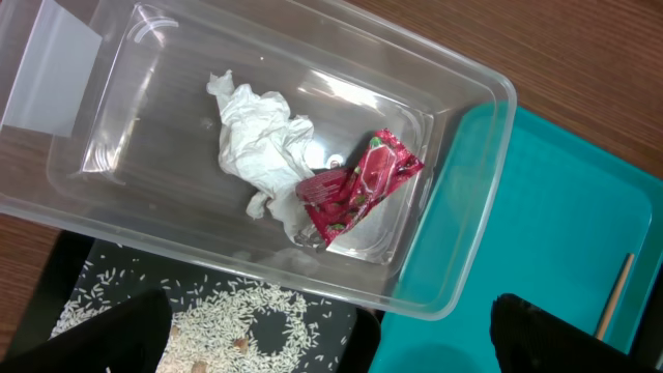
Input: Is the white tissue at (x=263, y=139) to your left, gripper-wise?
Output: Yes
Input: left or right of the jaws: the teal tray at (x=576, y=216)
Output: right
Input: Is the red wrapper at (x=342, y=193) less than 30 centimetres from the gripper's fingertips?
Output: Yes
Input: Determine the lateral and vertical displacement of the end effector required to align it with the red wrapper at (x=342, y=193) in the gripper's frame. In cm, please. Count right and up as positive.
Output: 0.8, -5.9
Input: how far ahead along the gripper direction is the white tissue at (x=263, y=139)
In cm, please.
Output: 18.0
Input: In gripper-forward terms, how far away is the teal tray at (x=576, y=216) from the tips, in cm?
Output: 26.1
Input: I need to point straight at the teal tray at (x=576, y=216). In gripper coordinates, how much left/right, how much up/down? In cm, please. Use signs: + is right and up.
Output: 28.1, -12.6
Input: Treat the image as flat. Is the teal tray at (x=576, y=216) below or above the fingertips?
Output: Above
